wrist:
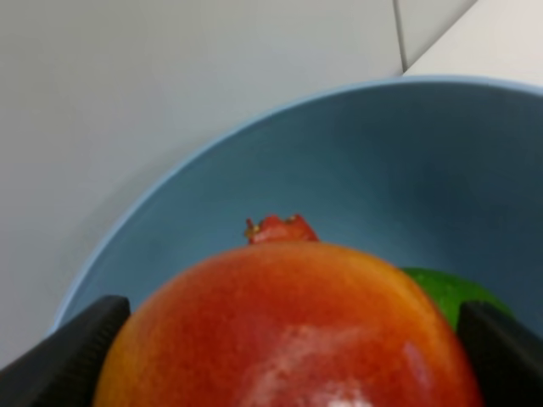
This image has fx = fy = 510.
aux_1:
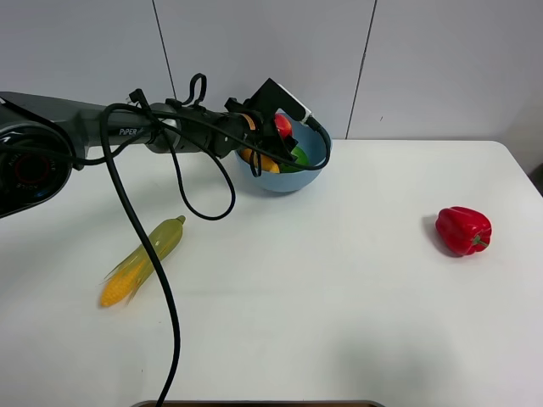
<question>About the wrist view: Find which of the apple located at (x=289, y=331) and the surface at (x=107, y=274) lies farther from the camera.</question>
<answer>The surface at (x=107, y=274).</answer>
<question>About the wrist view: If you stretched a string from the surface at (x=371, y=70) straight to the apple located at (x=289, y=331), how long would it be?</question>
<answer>0.270 meters.</answer>
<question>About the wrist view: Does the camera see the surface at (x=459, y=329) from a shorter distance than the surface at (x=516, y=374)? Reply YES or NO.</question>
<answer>NO.</answer>
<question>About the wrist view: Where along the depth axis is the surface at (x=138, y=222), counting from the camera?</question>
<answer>0.199 meters.</answer>
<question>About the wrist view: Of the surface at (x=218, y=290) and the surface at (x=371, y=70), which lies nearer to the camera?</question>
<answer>The surface at (x=218, y=290).</answer>
